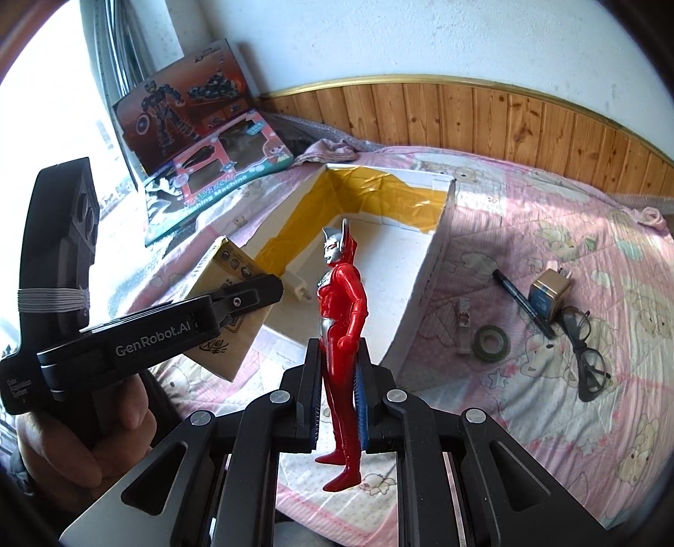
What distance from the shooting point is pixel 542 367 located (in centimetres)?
23.6

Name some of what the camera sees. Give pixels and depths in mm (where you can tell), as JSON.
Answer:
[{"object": "pink quilt", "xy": [568, 421]}, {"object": "black marker", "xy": [522, 303], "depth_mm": 294}]

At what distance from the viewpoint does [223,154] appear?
669 mm

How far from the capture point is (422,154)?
621 mm

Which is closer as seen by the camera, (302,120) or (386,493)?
(386,493)

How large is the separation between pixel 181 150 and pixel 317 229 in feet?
2.072

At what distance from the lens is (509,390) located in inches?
9.26

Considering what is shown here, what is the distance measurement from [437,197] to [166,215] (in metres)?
0.673

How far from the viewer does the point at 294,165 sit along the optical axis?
0.660 metres

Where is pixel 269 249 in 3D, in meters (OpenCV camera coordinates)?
(-0.094, -0.044, 0.372)

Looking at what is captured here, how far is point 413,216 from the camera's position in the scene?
0.421 meters

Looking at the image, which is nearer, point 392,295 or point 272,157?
point 392,295

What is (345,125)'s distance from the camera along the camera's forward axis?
0.700m

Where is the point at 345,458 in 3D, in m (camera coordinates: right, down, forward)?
(0.006, 0.087, 0.105)

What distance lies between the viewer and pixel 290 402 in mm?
77

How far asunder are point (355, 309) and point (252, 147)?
0.726 m

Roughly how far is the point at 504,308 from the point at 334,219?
343 mm

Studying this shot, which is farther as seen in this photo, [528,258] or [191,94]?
[191,94]
